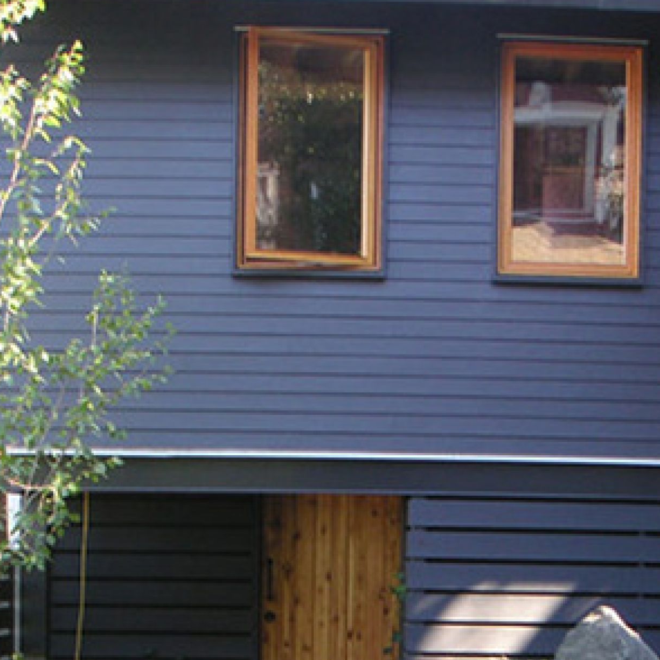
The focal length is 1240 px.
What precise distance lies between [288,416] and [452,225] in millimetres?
1365

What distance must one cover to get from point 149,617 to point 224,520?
0.80 metres

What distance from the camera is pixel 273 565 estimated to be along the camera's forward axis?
833 centimetres

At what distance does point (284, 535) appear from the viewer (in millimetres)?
8329

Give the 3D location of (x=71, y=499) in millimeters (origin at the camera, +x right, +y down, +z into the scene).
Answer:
(-1680, 1105, 8063)

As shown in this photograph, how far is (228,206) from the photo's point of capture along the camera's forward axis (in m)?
6.71

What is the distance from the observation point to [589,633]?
594 cm

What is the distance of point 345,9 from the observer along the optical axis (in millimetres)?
6769

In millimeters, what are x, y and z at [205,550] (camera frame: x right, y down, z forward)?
(-820, 1452, 8172)

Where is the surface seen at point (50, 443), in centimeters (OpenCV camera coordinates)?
(-143, 58, 632)

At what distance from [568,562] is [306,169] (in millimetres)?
2558

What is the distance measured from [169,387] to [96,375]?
100cm

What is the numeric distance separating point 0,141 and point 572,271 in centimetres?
319

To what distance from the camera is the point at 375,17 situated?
6.78 meters

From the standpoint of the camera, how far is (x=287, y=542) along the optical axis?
27.4ft

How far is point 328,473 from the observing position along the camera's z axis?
667 centimetres

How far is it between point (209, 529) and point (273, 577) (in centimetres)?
56

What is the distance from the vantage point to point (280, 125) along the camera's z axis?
22.2 feet
